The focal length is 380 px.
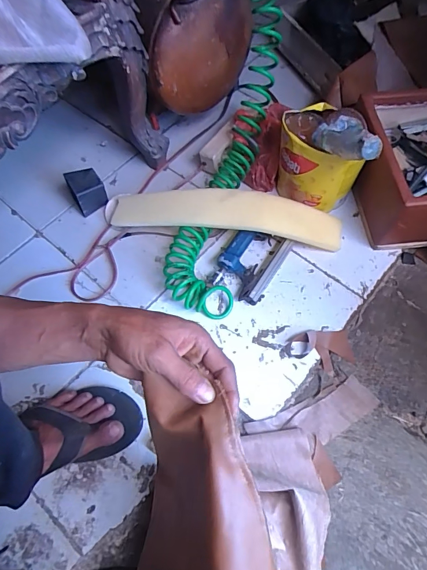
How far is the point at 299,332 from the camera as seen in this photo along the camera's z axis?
665mm

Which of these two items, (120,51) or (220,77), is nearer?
(120,51)

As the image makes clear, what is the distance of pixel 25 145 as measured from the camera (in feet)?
2.846

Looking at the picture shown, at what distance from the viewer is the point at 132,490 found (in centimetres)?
56.3

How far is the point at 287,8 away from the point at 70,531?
114.4 centimetres

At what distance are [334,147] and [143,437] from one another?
0.549 meters

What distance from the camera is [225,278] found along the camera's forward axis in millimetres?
710

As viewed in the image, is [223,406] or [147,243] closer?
[223,406]

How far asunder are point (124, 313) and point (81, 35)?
368 mm

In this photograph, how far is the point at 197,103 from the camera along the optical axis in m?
0.748

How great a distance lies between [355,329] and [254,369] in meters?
0.200

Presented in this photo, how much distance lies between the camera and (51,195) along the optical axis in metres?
0.818

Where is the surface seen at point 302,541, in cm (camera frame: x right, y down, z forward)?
(11.9, 34.3, 50.8)

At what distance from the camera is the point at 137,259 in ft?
2.455

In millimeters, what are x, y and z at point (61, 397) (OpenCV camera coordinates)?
(-241, 178, 603)

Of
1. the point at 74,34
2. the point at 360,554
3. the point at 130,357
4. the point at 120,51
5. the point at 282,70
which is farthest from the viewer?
the point at 282,70

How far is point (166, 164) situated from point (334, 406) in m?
0.591

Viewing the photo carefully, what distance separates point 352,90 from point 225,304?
1.718 ft

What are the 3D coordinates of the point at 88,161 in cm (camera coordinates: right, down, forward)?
(-28.2, -27.8, 85.4)

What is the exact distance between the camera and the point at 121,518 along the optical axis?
1.798 ft

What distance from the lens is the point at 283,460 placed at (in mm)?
575

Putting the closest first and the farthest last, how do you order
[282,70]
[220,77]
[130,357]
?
1. [130,357]
2. [220,77]
3. [282,70]

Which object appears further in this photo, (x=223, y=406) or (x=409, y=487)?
(x=409, y=487)
